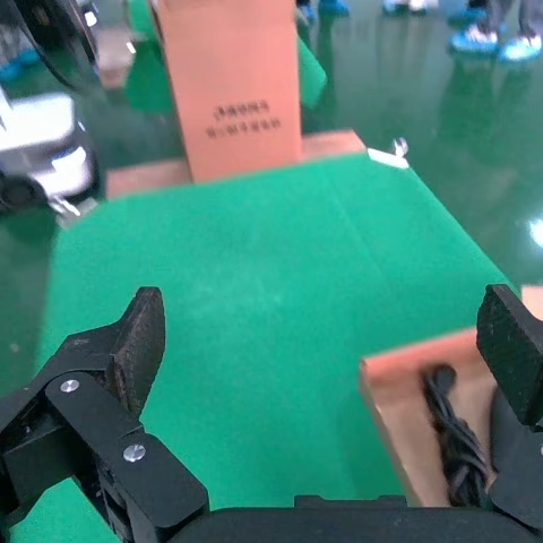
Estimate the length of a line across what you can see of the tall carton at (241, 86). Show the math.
Physical size ≈ 40.5 cm
Edges: (173, 90), (298, 84)
Size in the image = √((298 − 173)² + (90 − 84)²) = 125 px
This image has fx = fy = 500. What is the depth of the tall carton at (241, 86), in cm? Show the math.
Distance from the camera = focal length × physical size / size in the image = 500 × 40.5 / 125 = 162.0 cm
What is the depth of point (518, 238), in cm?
170.6
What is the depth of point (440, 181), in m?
1.999
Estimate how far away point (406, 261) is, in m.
0.677
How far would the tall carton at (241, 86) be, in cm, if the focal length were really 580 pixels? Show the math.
Distance from the camera = focal length × physical size / size in the image = 580 × 40.5 / 125 = 187.9 cm
